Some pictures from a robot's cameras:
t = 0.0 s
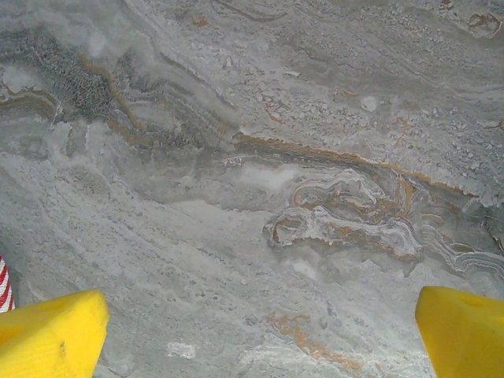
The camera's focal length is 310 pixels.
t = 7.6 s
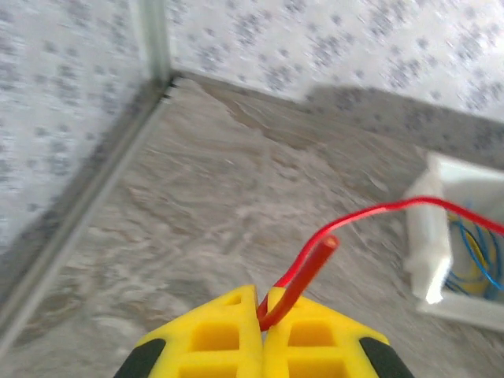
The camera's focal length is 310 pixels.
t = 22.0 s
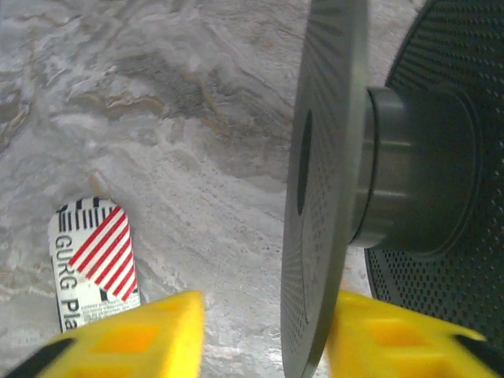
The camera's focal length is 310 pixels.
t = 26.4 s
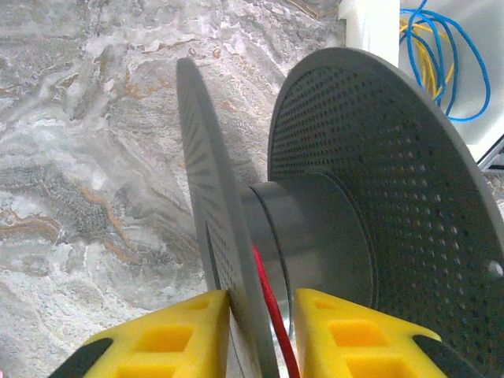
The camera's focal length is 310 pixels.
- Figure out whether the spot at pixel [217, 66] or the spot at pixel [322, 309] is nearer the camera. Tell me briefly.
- Going with the spot at pixel [322, 309].
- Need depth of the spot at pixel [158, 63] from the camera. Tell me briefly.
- Around 25.5 cm.
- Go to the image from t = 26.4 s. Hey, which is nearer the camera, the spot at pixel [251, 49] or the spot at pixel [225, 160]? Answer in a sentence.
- The spot at pixel [225, 160] is closest.
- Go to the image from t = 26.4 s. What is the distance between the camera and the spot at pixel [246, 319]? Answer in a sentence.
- It's 6.9 cm away.
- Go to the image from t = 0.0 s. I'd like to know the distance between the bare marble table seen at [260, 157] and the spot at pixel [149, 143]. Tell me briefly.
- Approximately 7.1 cm.
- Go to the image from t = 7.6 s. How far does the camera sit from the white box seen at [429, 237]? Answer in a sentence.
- I'd say 34.2 cm.
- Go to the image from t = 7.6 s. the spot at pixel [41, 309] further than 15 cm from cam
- yes
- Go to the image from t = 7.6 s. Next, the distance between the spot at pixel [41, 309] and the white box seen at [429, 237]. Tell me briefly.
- 41.3 cm or so.
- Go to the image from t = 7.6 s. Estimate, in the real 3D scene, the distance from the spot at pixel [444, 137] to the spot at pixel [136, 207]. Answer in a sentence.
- My estimate is 48.5 cm.
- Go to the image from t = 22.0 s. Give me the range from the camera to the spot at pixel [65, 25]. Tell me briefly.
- 27.6 cm.
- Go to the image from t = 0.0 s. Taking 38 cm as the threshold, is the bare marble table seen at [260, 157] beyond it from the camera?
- no
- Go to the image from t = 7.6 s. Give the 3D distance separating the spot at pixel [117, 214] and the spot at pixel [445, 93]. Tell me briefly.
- Estimated: 47.8 cm.
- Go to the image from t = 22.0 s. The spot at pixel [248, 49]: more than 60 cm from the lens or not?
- no
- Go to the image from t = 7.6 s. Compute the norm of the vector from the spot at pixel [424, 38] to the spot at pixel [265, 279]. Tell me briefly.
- Roughly 36.4 cm in a straight line.
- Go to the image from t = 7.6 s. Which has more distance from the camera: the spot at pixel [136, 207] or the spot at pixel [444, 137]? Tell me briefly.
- Looks like the spot at pixel [444, 137].
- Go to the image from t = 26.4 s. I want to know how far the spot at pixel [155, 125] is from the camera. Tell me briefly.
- Around 25.1 cm.
